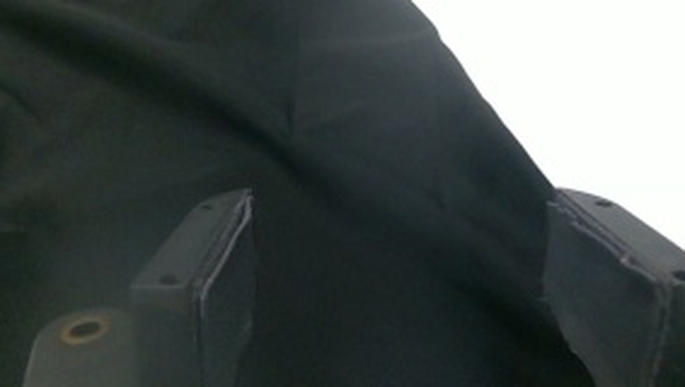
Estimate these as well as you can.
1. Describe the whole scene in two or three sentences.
A large piece of dark fabric with soft folds fills most of the view, with a bright white area at the upper right. Two dark gripper fingers with small holes in them reach up from the bottom of the picture. The image is dim and a little blurry.
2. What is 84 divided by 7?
It is 12.
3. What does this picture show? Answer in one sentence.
It shows a gripper's two dark fingers in front of a large, dark, softly folded cloth, with a bright white area beyond it.
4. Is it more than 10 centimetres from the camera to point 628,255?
nope
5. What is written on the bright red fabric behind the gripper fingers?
The fabric is not red but very dark, nearly black, and no writing can be seen on it.
